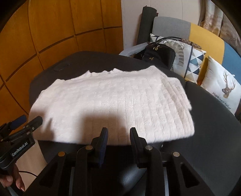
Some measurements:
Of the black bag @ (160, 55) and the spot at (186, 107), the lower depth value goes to the spot at (186, 107).
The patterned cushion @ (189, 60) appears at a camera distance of 0.494 metres.
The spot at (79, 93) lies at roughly 0.232 metres from the camera.
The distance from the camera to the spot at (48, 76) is 0.396 metres.
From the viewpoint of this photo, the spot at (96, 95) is 0.219 metres away.
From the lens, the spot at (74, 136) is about 0.165 metres away.
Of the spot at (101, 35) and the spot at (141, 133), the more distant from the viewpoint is the spot at (101, 35).
